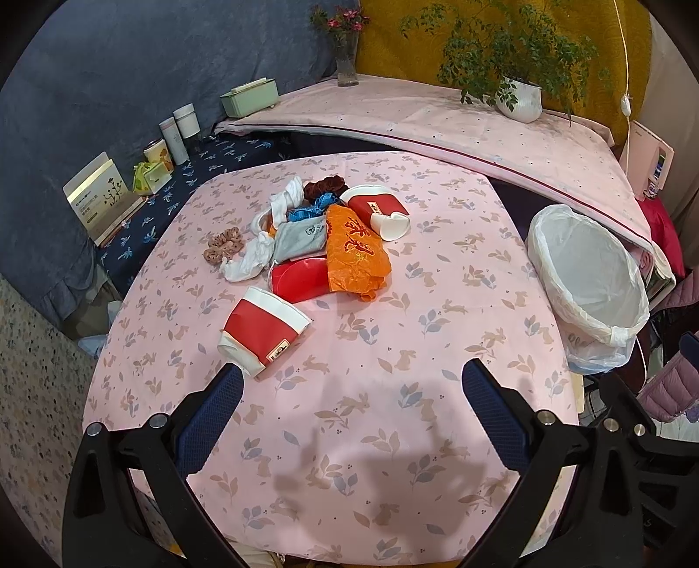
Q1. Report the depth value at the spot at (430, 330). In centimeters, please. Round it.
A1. That's 28 cm.

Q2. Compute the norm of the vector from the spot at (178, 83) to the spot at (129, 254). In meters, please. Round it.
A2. Roughly 0.67 m.

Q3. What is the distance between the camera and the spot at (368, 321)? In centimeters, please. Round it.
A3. Roughly 29 cm from the viewpoint.

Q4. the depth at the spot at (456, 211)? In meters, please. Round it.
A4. Depth: 0.39 m.

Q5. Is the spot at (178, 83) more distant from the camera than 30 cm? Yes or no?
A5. Yes

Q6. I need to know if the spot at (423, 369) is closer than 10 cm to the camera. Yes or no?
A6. No

